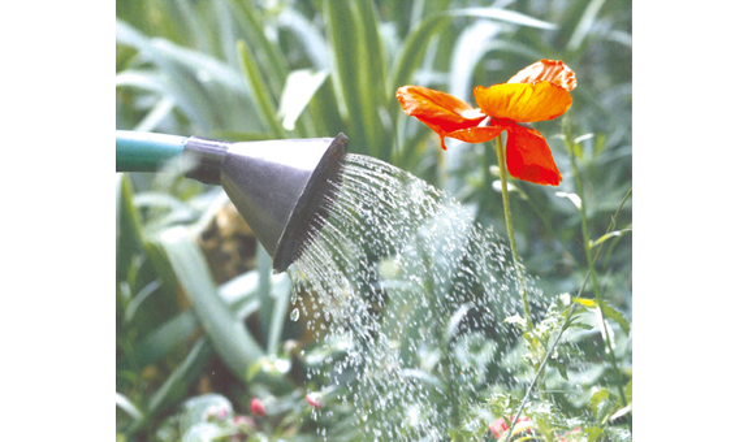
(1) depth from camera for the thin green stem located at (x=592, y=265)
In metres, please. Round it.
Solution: approx. 0.56 m
